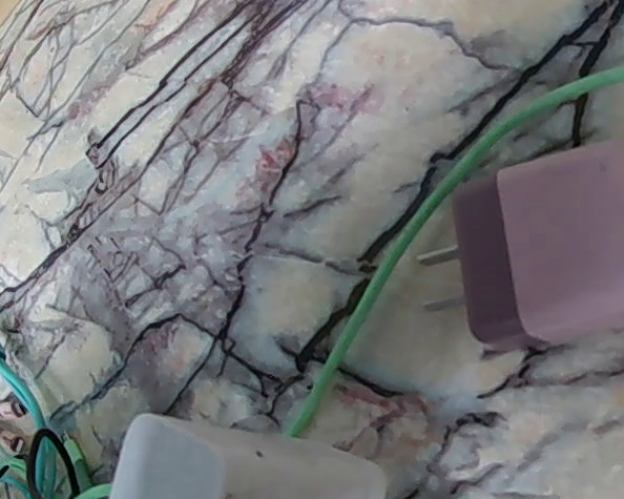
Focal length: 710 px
For point (139, 368) and point (387, 70), how much farther from the camera is the first in m? -> roughly 0.045 m
